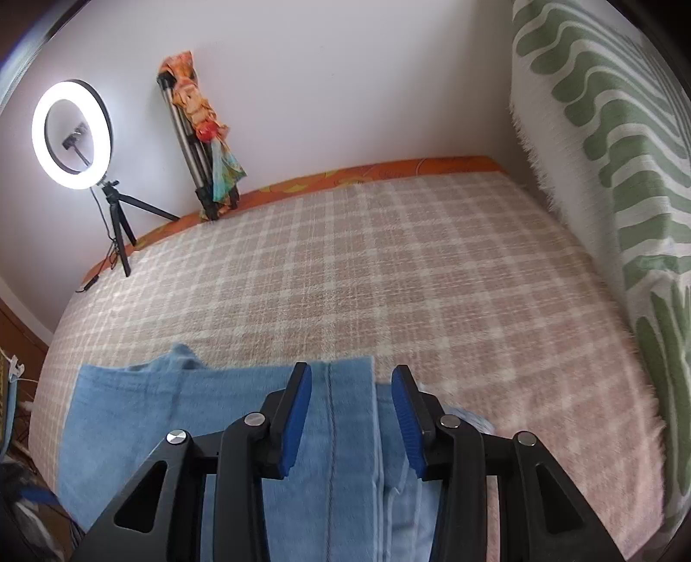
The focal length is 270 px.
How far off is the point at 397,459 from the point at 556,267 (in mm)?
256

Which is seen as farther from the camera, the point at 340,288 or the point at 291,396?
the point at 340,288

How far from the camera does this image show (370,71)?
0.992 ft

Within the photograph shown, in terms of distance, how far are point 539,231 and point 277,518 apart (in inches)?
14.85

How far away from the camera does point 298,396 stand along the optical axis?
89 millimetres

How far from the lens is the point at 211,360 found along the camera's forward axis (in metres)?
0.237

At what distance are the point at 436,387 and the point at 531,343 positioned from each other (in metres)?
0.094

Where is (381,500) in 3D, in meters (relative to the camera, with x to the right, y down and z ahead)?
(0.017, 0.105, 0.109)

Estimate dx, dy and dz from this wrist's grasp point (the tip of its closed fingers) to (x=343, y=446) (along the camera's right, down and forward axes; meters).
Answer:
(-0.004, 0.043, -0.001)

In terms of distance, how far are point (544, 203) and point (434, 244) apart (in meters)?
0.206

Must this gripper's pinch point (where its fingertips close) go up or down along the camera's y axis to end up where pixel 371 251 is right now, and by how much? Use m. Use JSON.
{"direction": "up", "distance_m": 0.088}

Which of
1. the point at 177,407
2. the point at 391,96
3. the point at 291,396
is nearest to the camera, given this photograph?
the point at 291,396

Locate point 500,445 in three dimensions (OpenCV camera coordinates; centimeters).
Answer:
(4.8, 4.7, 6.5)

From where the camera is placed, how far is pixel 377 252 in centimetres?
28.3

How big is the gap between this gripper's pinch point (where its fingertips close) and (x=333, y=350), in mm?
93

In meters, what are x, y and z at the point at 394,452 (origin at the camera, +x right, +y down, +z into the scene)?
(0.024, 0.082, 0.123)

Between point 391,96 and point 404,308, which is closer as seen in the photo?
point 404,308

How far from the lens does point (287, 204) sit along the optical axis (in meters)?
0.390

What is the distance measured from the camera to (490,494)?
0.398 ft

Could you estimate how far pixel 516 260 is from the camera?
24.1 centimetres

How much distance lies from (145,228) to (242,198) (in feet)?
0.958

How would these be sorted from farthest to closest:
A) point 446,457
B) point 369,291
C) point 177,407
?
point 369,291
point 177,407
point 446,457

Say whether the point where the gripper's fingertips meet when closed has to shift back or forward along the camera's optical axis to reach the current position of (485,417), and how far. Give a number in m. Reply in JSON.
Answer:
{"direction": "forward", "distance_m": 0.032}

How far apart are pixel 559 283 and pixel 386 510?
0.848 feet

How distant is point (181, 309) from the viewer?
29.2 centimetres

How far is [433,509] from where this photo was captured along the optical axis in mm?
101

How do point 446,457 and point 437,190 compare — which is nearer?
point 446,457
